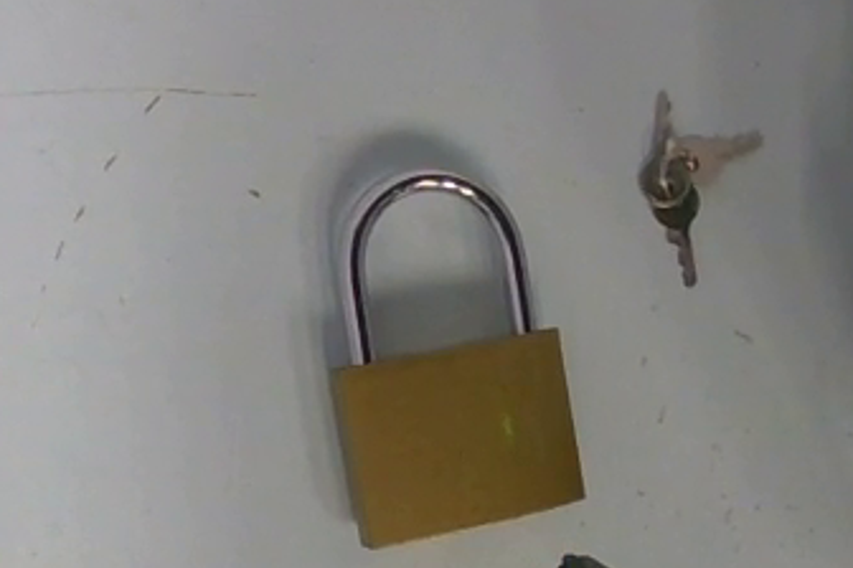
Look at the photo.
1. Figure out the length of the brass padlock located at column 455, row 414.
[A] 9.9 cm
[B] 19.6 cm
A
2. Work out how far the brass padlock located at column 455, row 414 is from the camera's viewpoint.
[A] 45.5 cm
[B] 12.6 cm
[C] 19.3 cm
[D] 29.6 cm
D
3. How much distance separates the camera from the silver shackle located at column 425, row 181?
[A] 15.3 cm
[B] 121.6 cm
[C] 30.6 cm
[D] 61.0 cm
C
